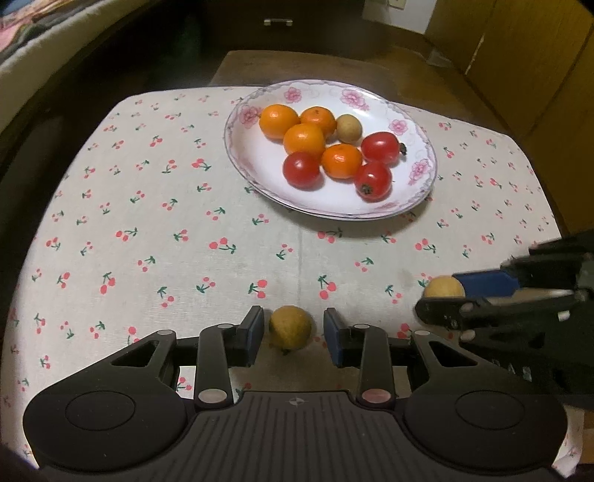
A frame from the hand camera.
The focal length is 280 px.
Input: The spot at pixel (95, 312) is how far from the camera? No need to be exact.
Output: 160 mm.
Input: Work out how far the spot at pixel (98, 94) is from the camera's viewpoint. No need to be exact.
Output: 295 mm.
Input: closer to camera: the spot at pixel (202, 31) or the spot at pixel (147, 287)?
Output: The spot at pixel (147, 287).
